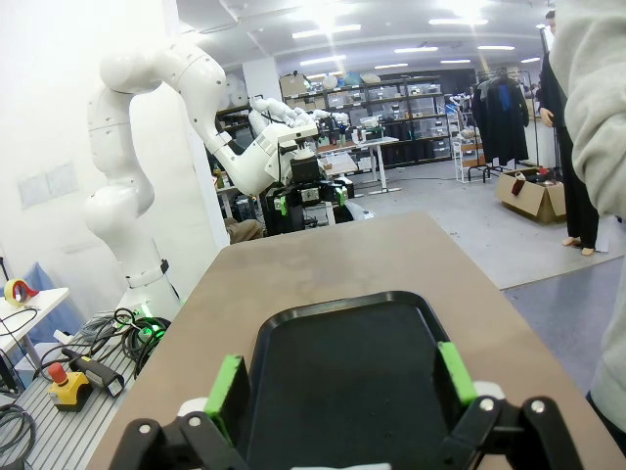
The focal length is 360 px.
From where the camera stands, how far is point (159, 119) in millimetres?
1797

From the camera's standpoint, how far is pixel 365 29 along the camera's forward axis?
4.881 meters

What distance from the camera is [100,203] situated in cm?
71.2

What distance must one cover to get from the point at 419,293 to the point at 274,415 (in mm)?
300

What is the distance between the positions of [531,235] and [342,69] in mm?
4183

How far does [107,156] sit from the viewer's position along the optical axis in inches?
29.35

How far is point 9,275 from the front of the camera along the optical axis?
216.3cm

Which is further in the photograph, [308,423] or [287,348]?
[287,348]

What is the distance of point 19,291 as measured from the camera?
0.997 m

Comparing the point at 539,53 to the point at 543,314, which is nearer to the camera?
the point at 543,314

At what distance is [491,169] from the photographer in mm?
4465

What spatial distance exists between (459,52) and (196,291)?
251.71 inches

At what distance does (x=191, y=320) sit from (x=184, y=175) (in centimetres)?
144.2

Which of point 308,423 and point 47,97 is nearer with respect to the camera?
point 308,423

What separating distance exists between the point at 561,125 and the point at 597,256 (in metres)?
0.969

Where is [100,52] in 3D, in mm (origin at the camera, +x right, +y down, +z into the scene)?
(-1214, -1144, 1641)

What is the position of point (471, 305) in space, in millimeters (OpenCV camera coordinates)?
(240, 86, 474)

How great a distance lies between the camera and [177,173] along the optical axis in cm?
190.3

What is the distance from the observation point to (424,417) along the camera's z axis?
0.322 m

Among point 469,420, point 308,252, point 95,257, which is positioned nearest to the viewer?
point 469,420

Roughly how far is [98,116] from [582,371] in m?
2.016

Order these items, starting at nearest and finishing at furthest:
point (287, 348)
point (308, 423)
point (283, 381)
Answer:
1. point (308, 423)
2. point (283, 381)
3. point (287, 348)

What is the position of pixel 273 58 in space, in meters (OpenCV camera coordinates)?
(-0.535, -3.107, 5.337)
